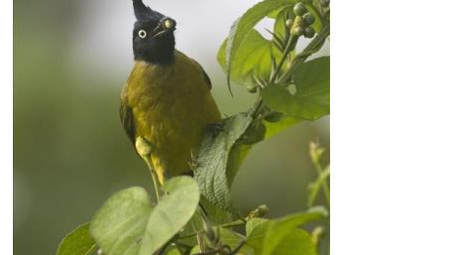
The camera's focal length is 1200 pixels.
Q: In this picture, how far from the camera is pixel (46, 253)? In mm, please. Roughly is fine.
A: about 739 mm
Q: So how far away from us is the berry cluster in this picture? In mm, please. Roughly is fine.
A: about 676 mm
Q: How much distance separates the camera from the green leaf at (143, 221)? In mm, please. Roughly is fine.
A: about 631 mm
